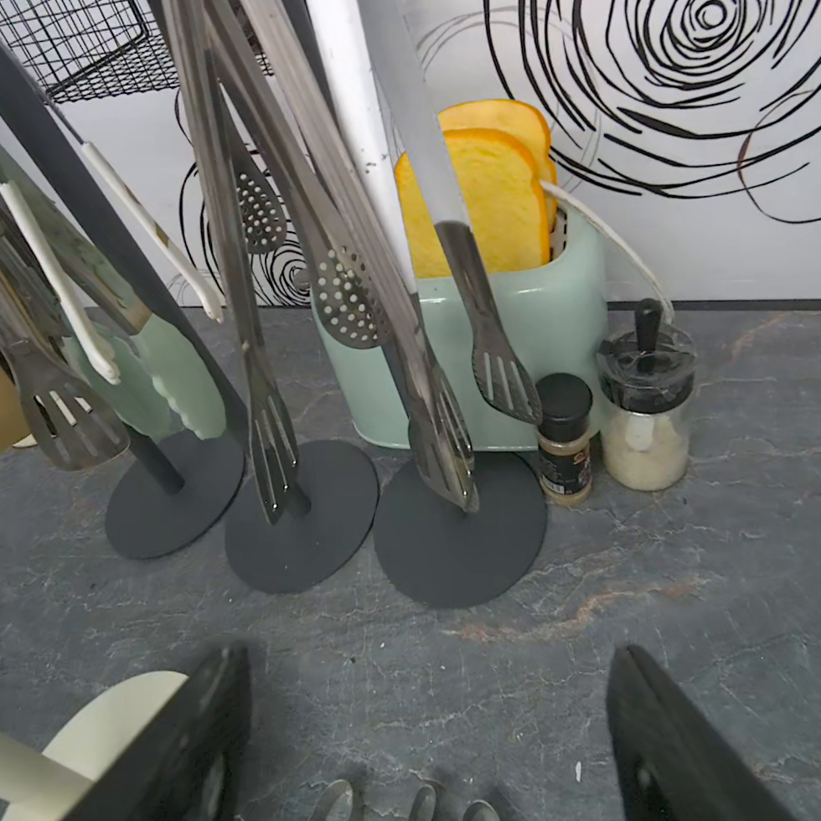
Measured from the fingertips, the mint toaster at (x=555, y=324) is 309 millimeters away.
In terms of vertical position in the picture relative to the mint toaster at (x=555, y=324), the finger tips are further down.
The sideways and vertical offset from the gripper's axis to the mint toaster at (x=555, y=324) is 83 millimeters right and 67 millimeters down.
